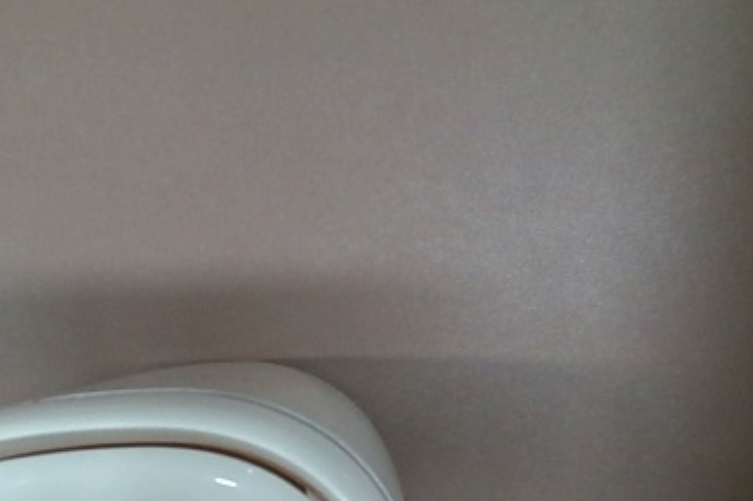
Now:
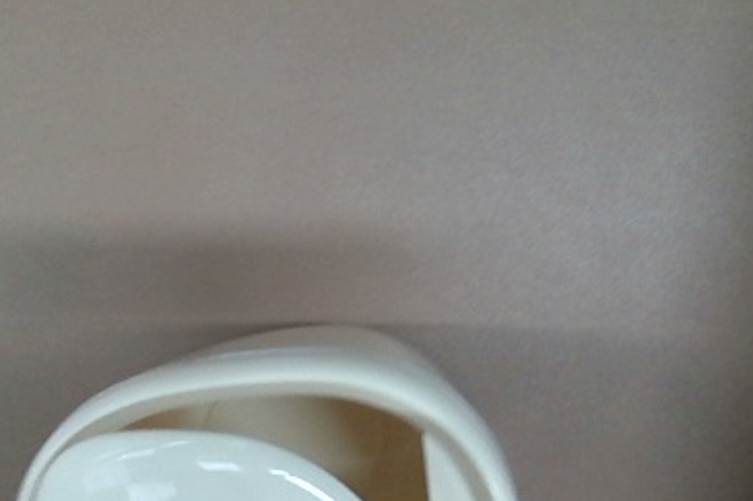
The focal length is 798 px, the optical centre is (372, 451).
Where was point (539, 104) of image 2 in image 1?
[453, 103]
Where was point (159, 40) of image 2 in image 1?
[38, 50]
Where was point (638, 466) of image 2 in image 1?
[586, 496]
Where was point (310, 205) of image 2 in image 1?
[210, 222]
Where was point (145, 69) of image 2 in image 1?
[24, 81]
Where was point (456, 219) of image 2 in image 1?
[371, 232]
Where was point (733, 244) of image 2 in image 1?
[675, 248]
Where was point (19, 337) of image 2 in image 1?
out of view
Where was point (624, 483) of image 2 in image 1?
out of view
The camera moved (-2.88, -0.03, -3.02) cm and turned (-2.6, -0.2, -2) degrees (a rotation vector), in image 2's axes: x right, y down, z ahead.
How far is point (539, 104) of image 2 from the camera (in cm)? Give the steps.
Match in image 1: (453, 103)
Lens distortion: small
With the camera's turn undone = (453, 103) rotated by (2.6, 0.2, 2) degrees = (471, 62)
Parallax in x = 471 − 539 = -68 px
Pixels from centre = 471 − 372 = 99 px
Depth = (focal length × move right − pixels from centre × move ahead) ÷ parallax = (798 × (-2.88) − 99 × (-3.02)) ÷ (-68) = (-2298.24 − (-298.98)) ÷ (-68) = -1999.26 ÷ (-68) = 29.4 cm
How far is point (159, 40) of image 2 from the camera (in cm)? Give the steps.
Match in image 1: (38, 50)
Lens distortion: small
With the camera's turn undone = (38, 50) rotated by (2.6, 0.2, 2) degrees = (48, -8)
Parallax in x = 48 − 159 = -111 px
Pixels from centre = 48 − 372 = -324 px
Depth = (focal length × move right − pixels from centre × move ahead) ÷ parallax = (798 × (-2.88) − (-324) × (-3.02)) ÷ (-111) = (-2298.24 − 978.48) ÷ (-111) = -3276.72 ÷ (-111) = 29.5 cm
